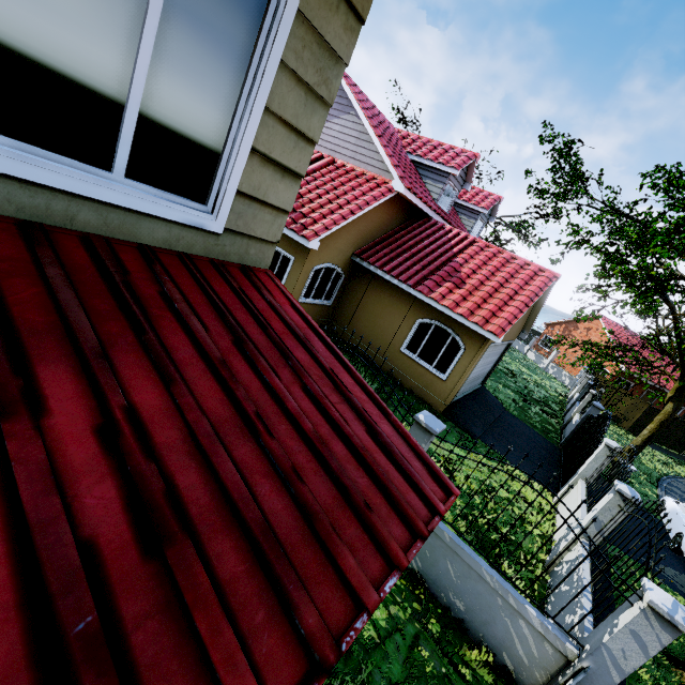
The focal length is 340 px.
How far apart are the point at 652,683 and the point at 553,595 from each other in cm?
187

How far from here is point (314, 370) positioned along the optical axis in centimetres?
202

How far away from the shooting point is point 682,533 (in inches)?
447

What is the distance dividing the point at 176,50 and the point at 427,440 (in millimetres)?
5183

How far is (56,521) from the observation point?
813 mm

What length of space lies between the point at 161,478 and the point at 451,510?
7.96 m

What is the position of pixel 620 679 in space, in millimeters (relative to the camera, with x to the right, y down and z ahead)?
(3304, 4004, 4074)

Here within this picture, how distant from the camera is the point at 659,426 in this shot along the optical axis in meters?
15.4

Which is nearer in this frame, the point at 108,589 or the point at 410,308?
the point at 108,589

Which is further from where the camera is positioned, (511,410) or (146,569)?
(511,410)

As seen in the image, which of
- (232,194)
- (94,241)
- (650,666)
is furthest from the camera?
(650,666)

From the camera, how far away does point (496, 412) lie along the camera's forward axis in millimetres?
14867

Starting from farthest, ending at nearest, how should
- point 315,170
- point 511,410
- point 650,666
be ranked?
1. point 511,410
2. point 315,170
3. point 650,666

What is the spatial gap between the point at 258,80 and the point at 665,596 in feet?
20.9

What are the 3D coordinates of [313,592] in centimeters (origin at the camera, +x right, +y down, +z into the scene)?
(-9, 78, 107)

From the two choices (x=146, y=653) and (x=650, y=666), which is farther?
(x=650, y=666)

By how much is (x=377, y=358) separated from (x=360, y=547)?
40.5 feet

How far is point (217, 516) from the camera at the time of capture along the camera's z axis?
1.07m

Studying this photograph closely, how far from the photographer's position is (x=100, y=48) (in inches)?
57.1

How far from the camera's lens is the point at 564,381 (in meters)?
31.1

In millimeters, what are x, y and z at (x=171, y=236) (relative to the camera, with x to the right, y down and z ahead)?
(-1017, -635, 2041)

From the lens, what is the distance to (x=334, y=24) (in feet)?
6.73

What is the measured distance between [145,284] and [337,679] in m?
4.78
